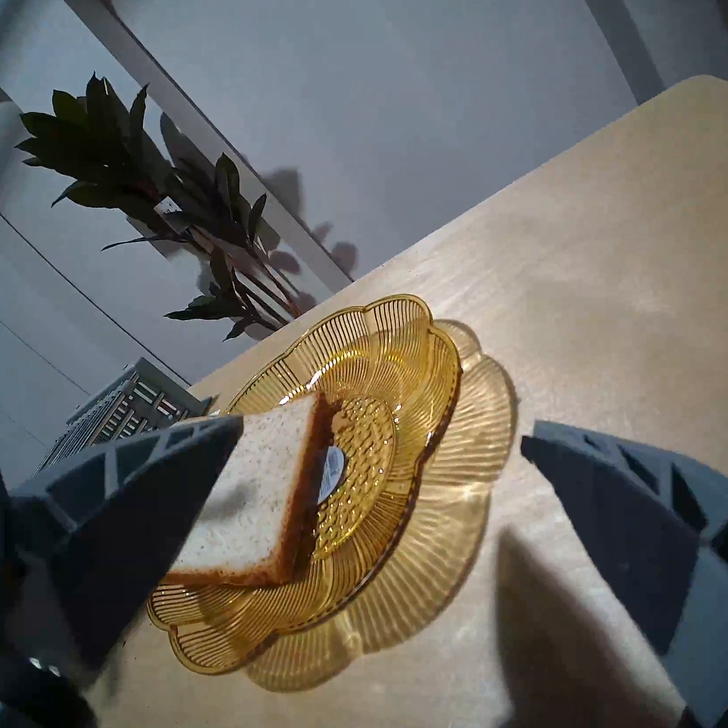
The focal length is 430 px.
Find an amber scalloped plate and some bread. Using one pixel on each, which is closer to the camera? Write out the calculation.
Amber scalloped plate: pixel (382, 360), depth ≈ 27.4 cm
Bread: pixel (245, 539), depth ≈ 21.0 cm
Depths: 21.0 < 27.4
Answer: bread
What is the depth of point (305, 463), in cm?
23.8
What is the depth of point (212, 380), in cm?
51.5
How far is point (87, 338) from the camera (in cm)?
210.8
